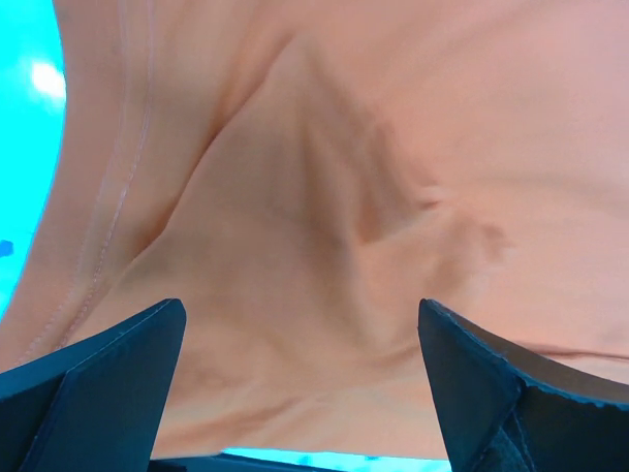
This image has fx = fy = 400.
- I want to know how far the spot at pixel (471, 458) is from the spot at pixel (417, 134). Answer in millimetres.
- 125mm
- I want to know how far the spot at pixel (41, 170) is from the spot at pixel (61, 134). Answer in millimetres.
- 16mm
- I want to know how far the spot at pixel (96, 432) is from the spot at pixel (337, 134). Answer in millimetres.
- 129mm
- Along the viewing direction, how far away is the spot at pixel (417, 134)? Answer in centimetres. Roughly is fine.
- Maybe 17cm.
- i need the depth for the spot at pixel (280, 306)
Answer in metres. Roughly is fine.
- The camera is 0.20m from the spot at pixel (280, 306).
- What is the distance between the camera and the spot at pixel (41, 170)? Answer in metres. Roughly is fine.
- I'd estimate 0.15m.
